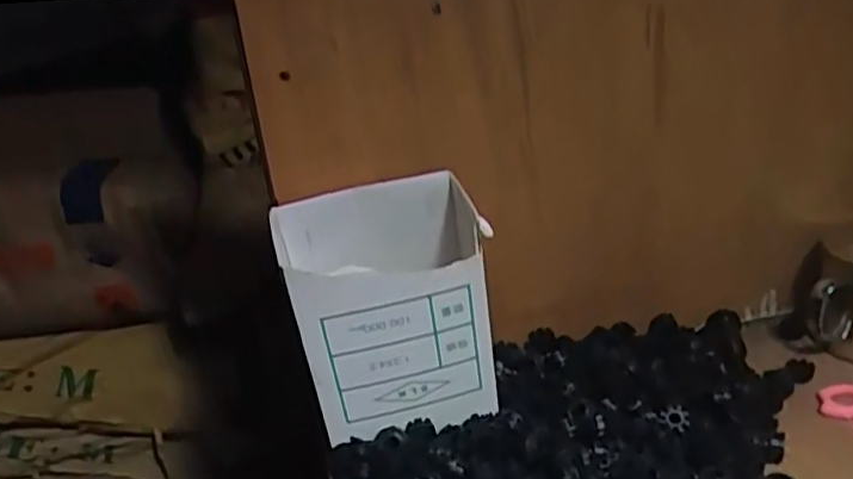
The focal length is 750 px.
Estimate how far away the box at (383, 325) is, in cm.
48.5
